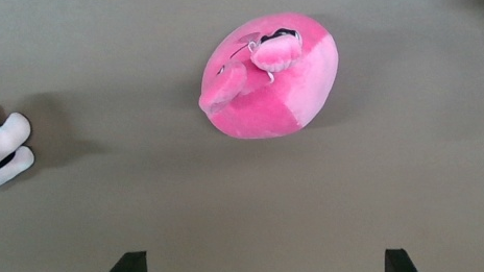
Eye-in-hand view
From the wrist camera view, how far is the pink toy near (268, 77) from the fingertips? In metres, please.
0.290
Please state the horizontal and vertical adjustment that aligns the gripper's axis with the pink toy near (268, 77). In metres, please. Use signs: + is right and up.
[-0.014, 0.064]
